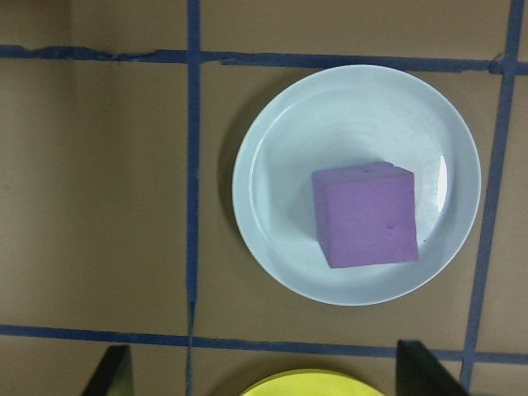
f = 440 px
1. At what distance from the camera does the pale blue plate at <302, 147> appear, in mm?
382 millimeters.
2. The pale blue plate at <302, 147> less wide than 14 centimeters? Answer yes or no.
No.
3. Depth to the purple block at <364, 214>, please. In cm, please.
33.4 centimeters.
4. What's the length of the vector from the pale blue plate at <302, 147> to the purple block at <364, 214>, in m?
0.085 meters.
